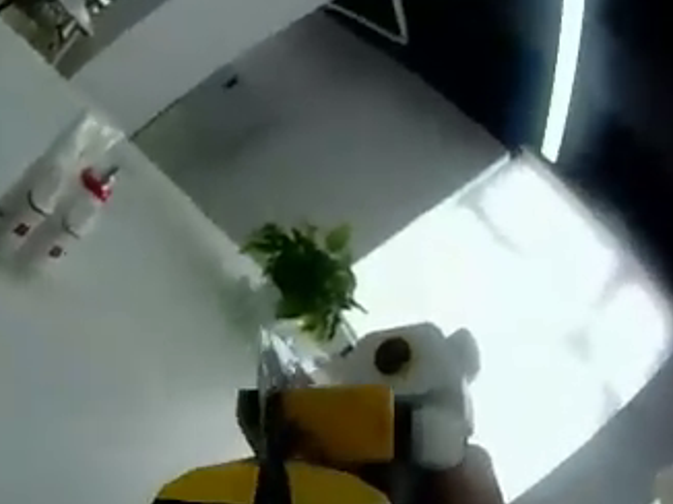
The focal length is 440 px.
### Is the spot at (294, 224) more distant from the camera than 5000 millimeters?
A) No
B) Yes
A

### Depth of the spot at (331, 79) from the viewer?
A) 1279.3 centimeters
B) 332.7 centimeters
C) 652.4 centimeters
B

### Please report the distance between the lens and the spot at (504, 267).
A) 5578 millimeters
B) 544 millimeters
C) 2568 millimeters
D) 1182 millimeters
C

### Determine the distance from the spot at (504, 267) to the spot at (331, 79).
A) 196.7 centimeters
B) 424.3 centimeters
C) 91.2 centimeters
A

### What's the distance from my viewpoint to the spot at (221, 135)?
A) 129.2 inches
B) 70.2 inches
A

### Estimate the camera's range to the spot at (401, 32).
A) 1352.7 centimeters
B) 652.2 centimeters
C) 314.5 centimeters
C

